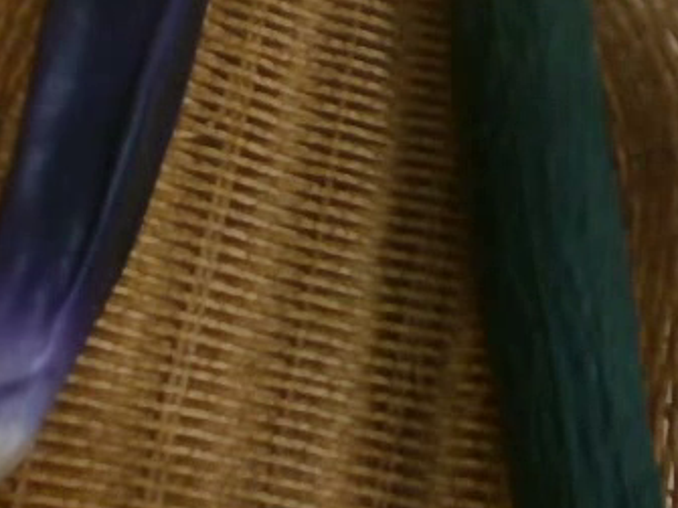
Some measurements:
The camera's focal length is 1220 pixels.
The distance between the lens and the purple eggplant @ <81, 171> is 11.9 inches.
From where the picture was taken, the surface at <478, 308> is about 13.3 inches away.
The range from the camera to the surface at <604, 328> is 11.3 inches.
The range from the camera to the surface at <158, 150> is 12.8 inches.
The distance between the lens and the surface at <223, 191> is 13.3 inches.
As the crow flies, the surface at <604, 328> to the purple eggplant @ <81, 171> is 5.2 inches.
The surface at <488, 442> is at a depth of 12.9 inches.
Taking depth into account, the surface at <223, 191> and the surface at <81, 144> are 1.9 inches apart.
